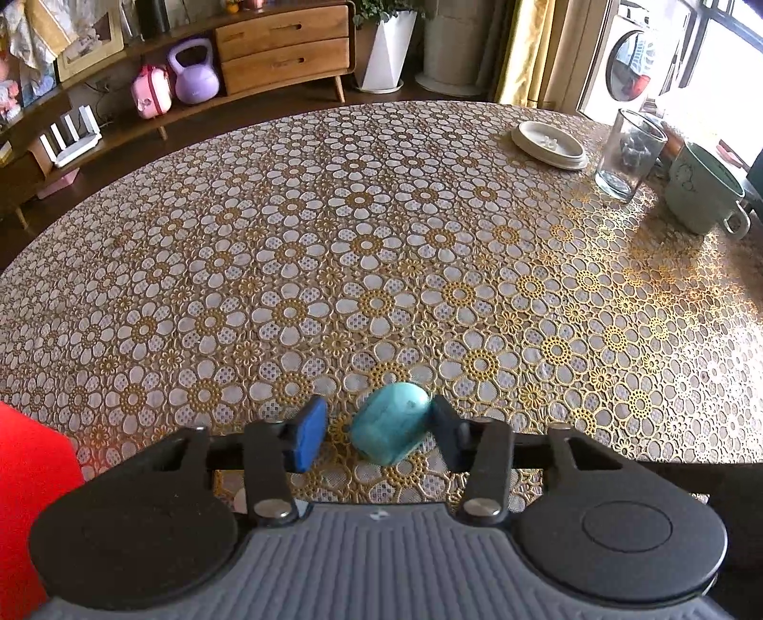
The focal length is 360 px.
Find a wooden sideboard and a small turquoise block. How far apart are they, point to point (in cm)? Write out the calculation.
Wooden sideboard: pixel (284, 44), depth: about 100.3 cm
Small turquoise block: pixel (387, 427), depth: about 14.4 cm
Difference in the image plane: about 111.5 cm
Depth difference = 100.3 - 14.4 = 85.9 cm
Distance = sqrt(difference in the image plane^2 + depth difference^2) = sqrt(111.5^2 + 85.9^2) = 140.8 cm
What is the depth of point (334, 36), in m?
1.051
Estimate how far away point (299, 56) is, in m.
1.074
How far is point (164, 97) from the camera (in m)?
0.972
